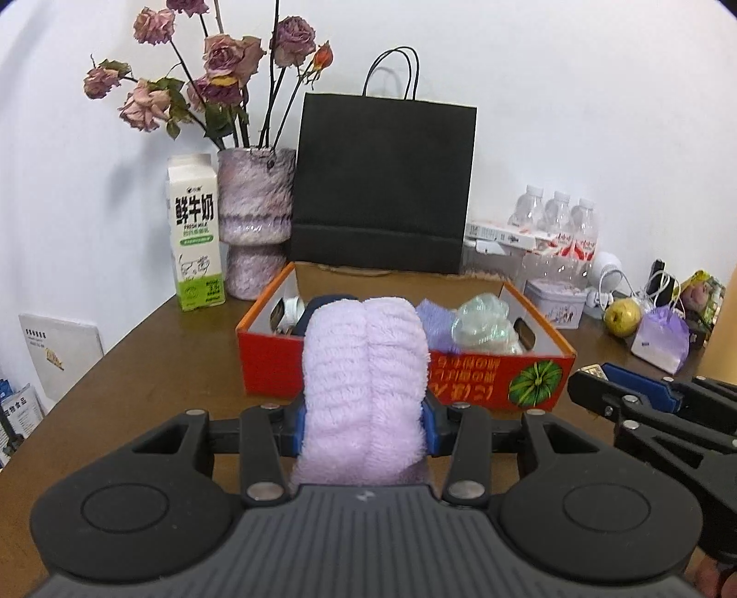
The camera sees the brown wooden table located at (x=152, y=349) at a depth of 36.5 cm.
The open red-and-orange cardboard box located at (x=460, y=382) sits 29.6 cm from the camera.
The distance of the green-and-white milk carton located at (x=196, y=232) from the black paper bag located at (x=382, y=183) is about 27.4 cm.
